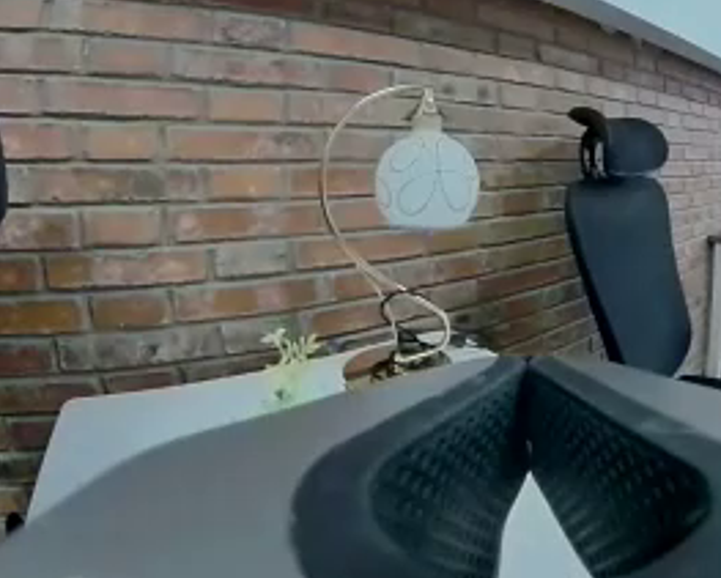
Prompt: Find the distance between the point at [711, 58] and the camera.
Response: roughly 88.6 cm

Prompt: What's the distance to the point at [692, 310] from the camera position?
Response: roughly 125.9 cm

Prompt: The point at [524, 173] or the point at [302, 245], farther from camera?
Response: the point at [524, 173]

